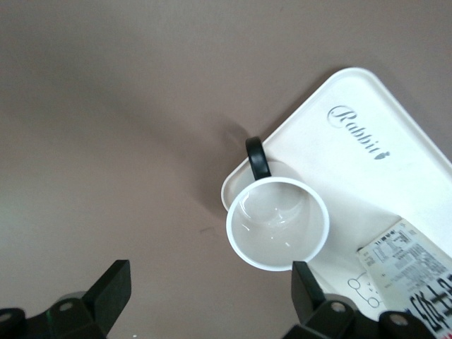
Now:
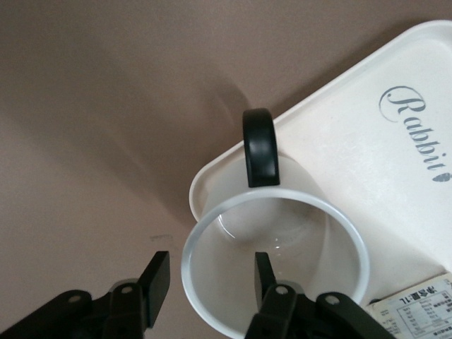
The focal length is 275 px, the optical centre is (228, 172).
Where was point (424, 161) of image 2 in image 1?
[365, 148]
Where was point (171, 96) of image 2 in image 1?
[200, 137]
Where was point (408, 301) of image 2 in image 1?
[379, 242]
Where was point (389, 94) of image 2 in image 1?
[332, 112]
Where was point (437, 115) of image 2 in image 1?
[365, 119]
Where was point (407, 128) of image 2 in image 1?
[348, 130]
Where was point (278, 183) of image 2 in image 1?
[270, 175]
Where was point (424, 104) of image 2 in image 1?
[355, 113]
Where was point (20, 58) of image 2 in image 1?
[106, 132]
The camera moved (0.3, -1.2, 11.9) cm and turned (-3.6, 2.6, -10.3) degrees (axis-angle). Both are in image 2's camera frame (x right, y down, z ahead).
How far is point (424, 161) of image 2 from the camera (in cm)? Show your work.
Match in image 1: (365, 148)
Lens distortion: small
Corrected for the turn = (365, 148) rotated by (3.6, -2.6, 10.3) degrees = (354, 155)
Disparity in x = 354 − 424 = -70 px
Pixels from centre = 354 − 228 = 126 px
Depth = (focal length × move right − pixels from centre × move ahead) ÷ disparity = (275 × 0.3 − 126 × 11.9) ÷ (-70) = (82.5 − 1499.4) ÷ (-70) = -1416.9 ÷ (-70) = 20.2 cm
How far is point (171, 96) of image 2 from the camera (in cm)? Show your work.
Match in image 1: (200, 137)
Lens distortion: small
Corrected for the turn = (200, 137) rotated by (3.6, -2.6, 10.3) degrees = (195, 113)
Disparity in x = 195 − 171 = 24 px
Pixels from centre = 195 − 228 = -33 px
Depth = (focal length × move right − pixels from centre × move ahead) ÷ disparity = (275 × 0.3 − (-33) × 11.9) ÷ 24 = (82.5 − (-392.7)) ÷ 24 = 475.2 ÷ 24 = 19.8 cm
